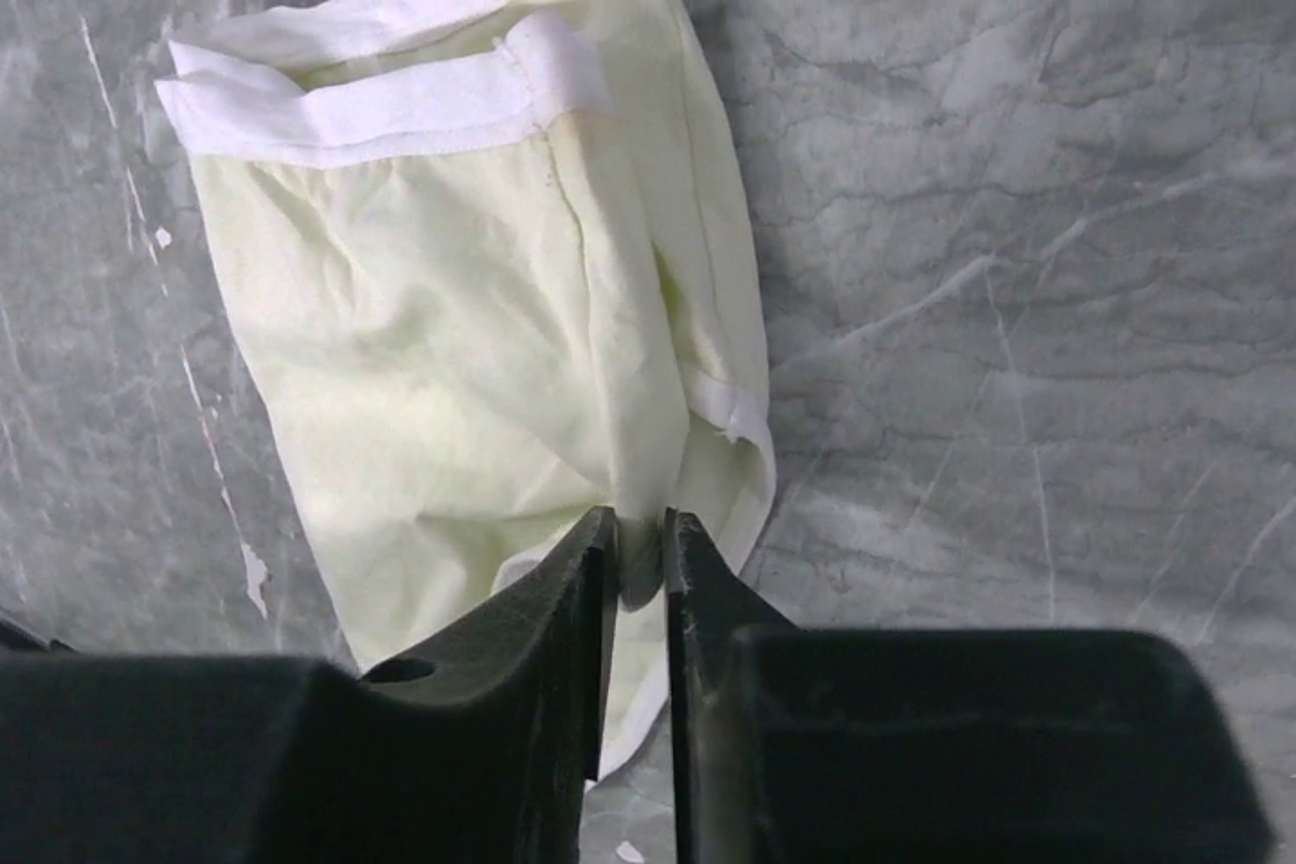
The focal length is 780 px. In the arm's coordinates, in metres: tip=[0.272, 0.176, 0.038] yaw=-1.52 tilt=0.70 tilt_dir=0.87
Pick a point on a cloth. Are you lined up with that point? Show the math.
Cloth: at (465, 166)
Spot straight below the gripper: (642, 526)
Offset right in the image ≈ -0.039 m
Offset up in the image ≈ 0.063 m
Image right, in the arm's axes = (cos(yaw), sin(yaw)) = (cos(-1.52), sin(-1.52)) = (0.051, -0.999)
Image up, in the arm's axes = (-sin(yaw), cos(yaw)) = (0.999, 0.051)
Move = offset right × image right + offset up × image up = -0.039 × (0.051, -0.999) + 0.063 × (0.999, 0.051) = (0.061, 0.042) m
Goal = tip + move = (0.272, 0.176) + (0.061, 0.042) = (0.333, 0.218) m
Length of the move = √(0.061² + 0.042²) = 0.074 m
Lined up (within 0.02 m)? 0.074 ≥ 0.02, so no
